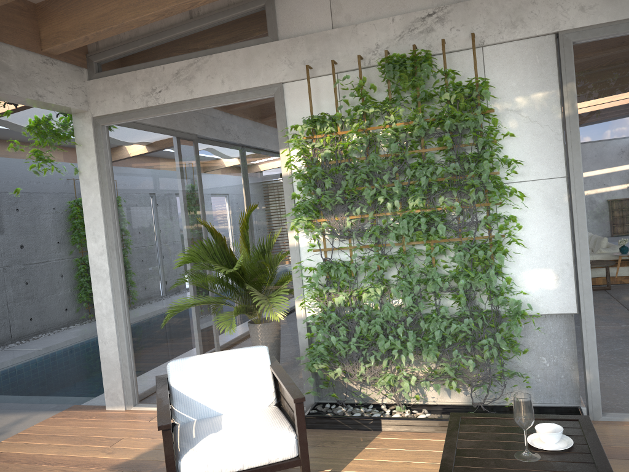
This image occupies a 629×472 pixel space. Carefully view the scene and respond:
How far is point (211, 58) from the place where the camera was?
4.43 m

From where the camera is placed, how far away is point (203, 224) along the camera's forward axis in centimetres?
463

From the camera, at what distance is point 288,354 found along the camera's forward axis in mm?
4465

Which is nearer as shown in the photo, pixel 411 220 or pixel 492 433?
pixel 492 433

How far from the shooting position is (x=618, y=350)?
3.70m

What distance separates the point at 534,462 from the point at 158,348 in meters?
3.39

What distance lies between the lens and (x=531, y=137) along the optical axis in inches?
148

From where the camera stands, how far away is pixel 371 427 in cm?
394

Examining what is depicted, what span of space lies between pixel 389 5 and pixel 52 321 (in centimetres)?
838

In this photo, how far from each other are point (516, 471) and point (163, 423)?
1.73m

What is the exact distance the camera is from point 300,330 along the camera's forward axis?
4374mm

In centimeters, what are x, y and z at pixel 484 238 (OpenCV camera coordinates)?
(117, 1, 377)

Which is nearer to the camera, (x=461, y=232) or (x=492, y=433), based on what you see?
(x=492, y=433)

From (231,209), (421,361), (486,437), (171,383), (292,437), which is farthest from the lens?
(231,209)

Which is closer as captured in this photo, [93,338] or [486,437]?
[486,437]

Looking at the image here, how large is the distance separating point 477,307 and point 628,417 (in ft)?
3.96

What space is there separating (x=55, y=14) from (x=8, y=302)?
6.15 meters

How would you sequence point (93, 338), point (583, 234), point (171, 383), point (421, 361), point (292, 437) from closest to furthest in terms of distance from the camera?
1. point (292, 437)
2. point (171, 383)
3. point (583, 234)
4. point (421, 361)
5. point (93, 338)

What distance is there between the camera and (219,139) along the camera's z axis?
4522 mm

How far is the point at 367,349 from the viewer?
4082 mm

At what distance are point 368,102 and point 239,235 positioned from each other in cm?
150

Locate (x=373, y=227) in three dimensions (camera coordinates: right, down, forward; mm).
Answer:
(426, -64, 3919)

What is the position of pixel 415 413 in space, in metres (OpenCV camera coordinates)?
(0.74, 1.31, 4.02)
